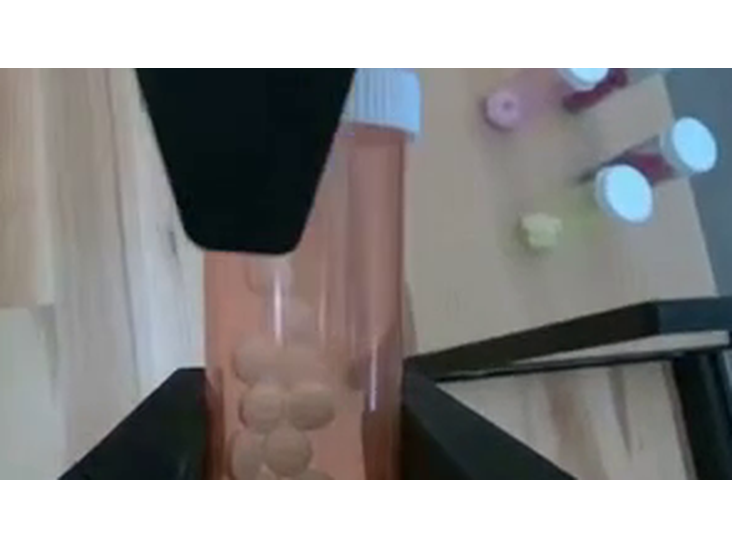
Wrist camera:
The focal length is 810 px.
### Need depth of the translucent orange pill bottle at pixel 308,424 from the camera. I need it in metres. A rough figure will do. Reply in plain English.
Close to 0.09 m.

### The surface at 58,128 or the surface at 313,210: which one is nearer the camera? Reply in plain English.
The surface at 313,210 is in front.

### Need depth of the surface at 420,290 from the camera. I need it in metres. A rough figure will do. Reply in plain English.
It's roughly 0.39 m from the lens.

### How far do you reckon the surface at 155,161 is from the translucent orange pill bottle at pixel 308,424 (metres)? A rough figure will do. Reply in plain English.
Roughly 0.32 m in a straight line.

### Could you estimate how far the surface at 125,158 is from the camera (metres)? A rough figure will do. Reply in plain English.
0.38 m from the camera.

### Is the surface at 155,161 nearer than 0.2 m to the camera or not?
nope

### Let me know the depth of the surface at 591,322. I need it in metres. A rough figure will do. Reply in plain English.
The surface at 591,322 sits about 0.28 m away.

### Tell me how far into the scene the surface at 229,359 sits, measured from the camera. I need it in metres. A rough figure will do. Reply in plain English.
The camera is 0.09 m from the surface at 229,359.

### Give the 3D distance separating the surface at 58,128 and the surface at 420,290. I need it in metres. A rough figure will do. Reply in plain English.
Somewhere around 0.19 m.

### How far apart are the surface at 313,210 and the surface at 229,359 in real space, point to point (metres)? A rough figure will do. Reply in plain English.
Around 0.02 m.

